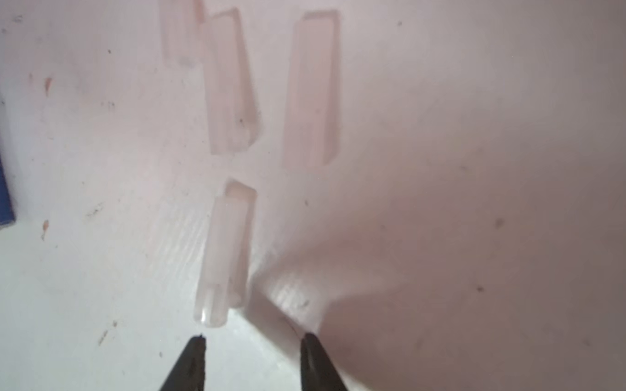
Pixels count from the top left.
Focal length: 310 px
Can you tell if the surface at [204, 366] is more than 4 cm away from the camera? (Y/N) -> Y
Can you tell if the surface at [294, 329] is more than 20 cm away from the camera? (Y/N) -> N
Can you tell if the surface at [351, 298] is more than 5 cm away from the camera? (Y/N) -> Y
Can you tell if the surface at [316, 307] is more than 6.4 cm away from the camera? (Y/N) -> Y
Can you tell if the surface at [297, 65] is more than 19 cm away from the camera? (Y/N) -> N
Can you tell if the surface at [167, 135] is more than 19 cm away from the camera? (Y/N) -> N
